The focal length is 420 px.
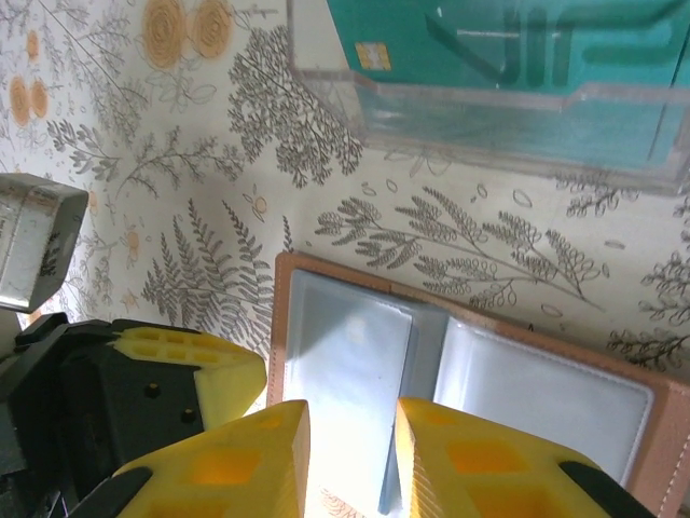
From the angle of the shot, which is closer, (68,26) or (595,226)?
(595,226)

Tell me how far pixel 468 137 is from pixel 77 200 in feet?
0.463

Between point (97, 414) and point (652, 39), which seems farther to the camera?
point (97, 414)

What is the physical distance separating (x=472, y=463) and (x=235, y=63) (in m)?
0.195

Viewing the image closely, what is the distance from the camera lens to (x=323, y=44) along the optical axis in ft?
0.552

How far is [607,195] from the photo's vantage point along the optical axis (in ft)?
0.394

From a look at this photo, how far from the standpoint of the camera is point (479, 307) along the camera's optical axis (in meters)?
0.148

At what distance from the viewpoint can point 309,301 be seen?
0.178 metres

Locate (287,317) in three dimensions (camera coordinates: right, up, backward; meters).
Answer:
(-0.028, -0.027, -0.192)

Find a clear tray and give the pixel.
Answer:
[485, 134]

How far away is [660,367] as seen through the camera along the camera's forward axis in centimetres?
11.9

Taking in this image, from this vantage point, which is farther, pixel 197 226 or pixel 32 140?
pixel 32 140

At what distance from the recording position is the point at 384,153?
0.160 meters

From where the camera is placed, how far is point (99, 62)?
10.58 inches

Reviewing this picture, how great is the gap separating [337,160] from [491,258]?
73mm

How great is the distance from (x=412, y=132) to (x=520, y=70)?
4.9 centimetres

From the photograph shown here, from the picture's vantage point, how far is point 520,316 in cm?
14.0

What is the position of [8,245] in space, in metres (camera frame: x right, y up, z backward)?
(-0.110, 0.004, -0.134)
